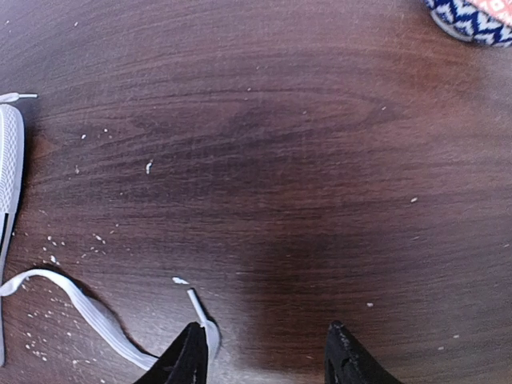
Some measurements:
lateral and vertical fingertip move to the patterned bowl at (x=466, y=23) (mm; positive means right and down):
[+124, -136]
